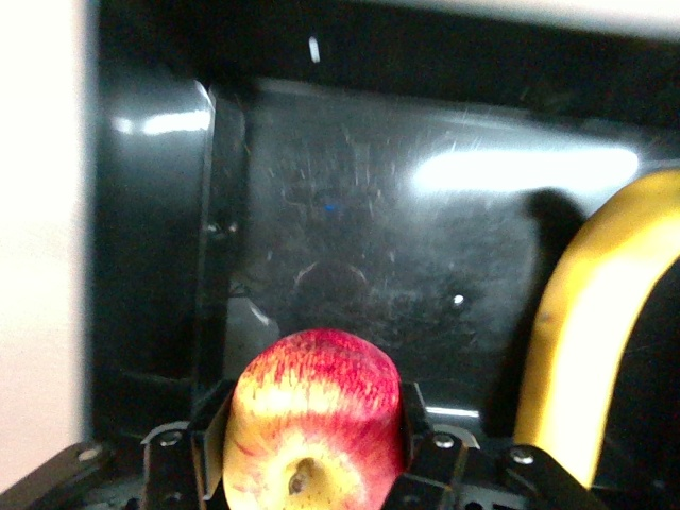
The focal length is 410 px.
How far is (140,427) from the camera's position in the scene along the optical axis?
19.1 cm

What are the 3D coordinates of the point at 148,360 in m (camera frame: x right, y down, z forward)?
(-0.091, 0.047, 0.192)

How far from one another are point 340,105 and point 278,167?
4.7 centimetres

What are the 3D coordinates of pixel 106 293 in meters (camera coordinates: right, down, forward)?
(-0.089, 0.013, 0.154)

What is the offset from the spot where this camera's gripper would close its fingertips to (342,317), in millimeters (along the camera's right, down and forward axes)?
(10, -29, 77)

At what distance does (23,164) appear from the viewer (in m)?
0.227

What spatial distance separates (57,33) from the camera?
216mm

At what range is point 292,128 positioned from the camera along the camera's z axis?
0.739 feet

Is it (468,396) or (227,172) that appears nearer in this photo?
(227,172)

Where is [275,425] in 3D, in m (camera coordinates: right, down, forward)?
(-0.020, 0.049, 0.121)

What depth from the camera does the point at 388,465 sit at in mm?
122

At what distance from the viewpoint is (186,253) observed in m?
0.217

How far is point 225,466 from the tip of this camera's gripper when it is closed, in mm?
45

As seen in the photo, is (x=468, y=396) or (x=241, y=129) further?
(x=468, y=396)

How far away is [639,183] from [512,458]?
0.150 metres

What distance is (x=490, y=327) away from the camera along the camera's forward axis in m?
0.243

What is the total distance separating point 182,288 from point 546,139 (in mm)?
215

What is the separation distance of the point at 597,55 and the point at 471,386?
18.2 cm

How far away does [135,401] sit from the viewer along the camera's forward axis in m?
0.184

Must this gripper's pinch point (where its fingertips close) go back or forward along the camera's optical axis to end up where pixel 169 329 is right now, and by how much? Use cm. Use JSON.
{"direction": "forward", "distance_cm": 4.4}

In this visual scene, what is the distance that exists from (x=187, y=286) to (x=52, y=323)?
9.3 centimetres

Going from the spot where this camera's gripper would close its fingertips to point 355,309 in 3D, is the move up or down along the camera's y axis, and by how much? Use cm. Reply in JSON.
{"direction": "up", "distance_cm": 3.3}

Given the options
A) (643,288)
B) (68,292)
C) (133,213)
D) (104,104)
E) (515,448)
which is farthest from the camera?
(68,292)

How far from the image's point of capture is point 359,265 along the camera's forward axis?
0.237 meters

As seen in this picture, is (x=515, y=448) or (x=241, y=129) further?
(x=241, y=129)

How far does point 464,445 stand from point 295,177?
0.533 ft

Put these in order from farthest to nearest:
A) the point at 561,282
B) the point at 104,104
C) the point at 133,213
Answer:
the point at 561,282
the point at 133,213
the point at 104,104
